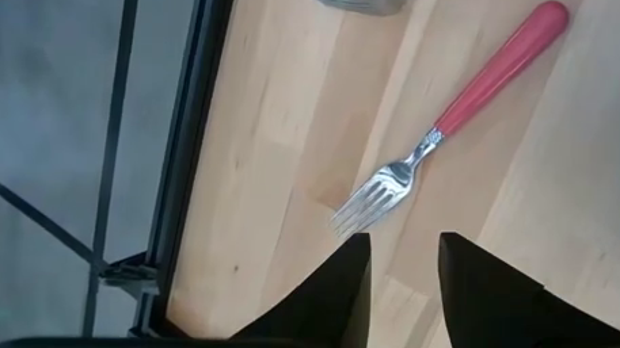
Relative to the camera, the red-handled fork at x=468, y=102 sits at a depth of 257 millimetres.
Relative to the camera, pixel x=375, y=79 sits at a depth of 296 millimetres.
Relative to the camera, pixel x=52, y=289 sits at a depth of 2266 millimetres.
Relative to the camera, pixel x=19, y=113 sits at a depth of 2190 millimetres.
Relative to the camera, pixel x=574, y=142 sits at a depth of 234 millimetres.
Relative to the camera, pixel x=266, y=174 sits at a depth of 358 millimetres.
